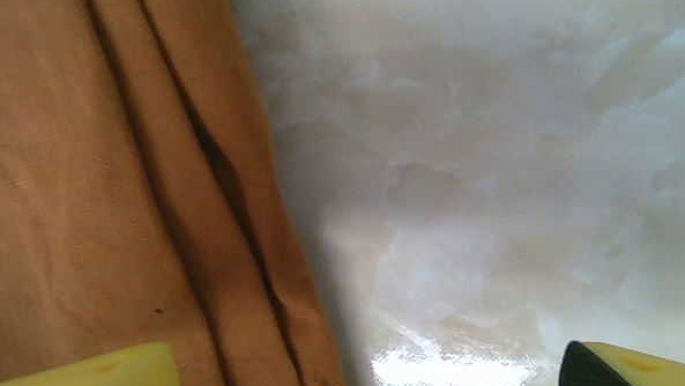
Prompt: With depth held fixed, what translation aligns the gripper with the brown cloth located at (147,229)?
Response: left: 3 inches and up: 0 inches

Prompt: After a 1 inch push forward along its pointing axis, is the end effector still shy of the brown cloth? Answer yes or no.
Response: yes

